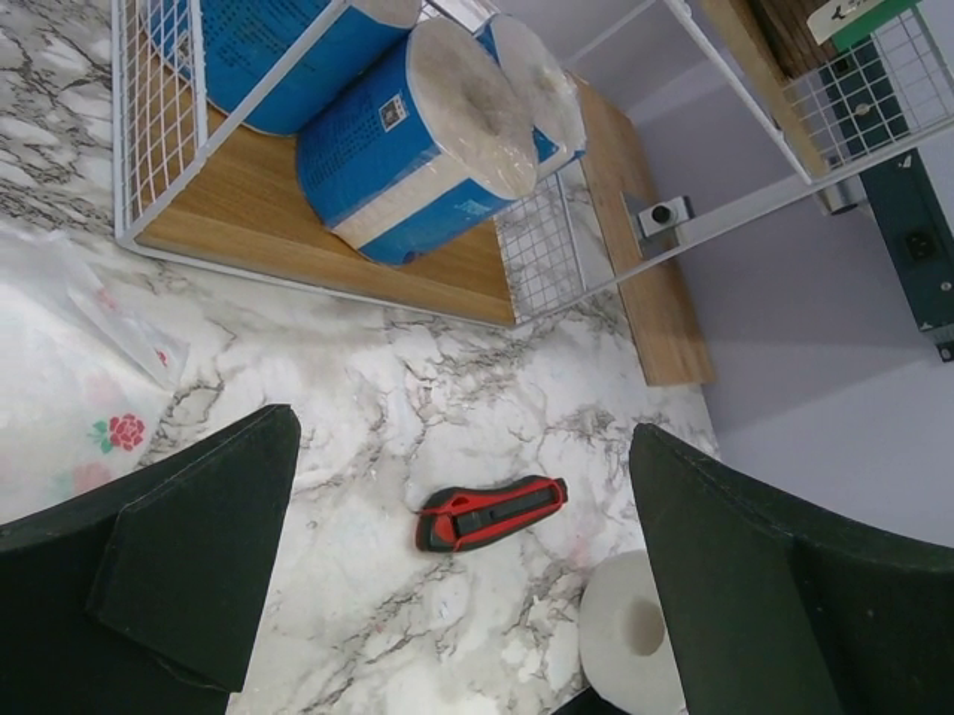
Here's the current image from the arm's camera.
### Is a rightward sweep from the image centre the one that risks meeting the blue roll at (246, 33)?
no

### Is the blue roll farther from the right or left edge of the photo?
right

